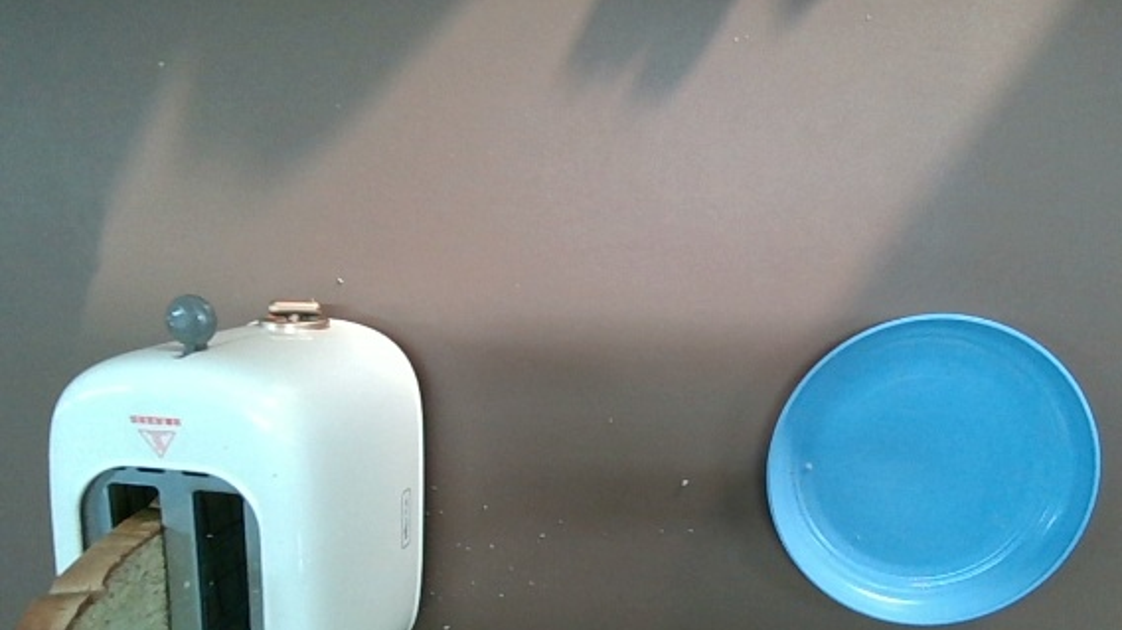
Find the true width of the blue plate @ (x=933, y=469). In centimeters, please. Around 20.1cm
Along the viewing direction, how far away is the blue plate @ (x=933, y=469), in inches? Around 19.1in
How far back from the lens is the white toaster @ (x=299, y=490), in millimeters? Around 355mm
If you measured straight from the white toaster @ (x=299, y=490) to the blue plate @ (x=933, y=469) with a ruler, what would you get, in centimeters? Around 36.9cm
